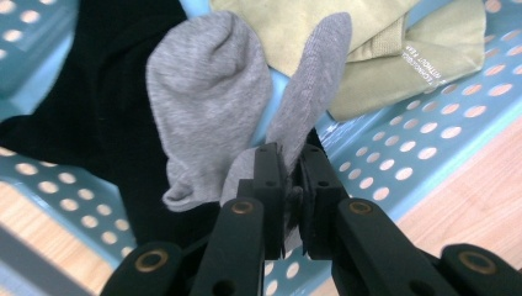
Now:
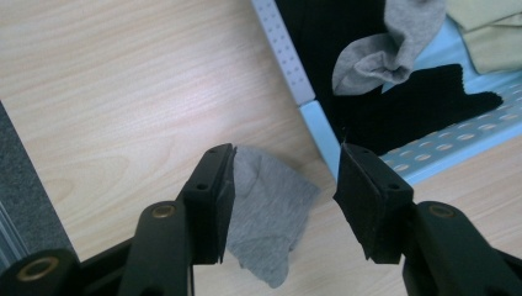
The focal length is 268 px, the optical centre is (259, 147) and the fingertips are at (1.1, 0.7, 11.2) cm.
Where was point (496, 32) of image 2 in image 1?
[347, 72]
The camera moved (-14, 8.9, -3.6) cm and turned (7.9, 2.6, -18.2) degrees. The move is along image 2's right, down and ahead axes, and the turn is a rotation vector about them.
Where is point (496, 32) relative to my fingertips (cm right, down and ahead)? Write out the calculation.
Same point in image 1: (347, 72)
Lens distortion: small
Without the rotation = (347, 72) rotated by (-7.9, -2.6, 18.2) degrees = (345, 139)
Disparity in x = 345 - 496 = -151 px
Pixels from centre = 345 - 259 = 86 px
Depth = (focal length * move right - pixels from centre * move ahead) / disparity = (268 * (-14) - 86 * (-3.6)) / (-151) = (-3752 - (-309.6)) / (-151) = -3442.4 / (-151) = 22.8 cm
Right of the camera ≈ 20.4 cm
Down from the camera ≈ -9.9 cm
From the fingertips = (right, down, depth) - fingertips = (20.4, -9.9, 22.8) - (1.1, 0.7, 11.2) = (19.3, -10.6, 11.6) cm
Between the fingers? no
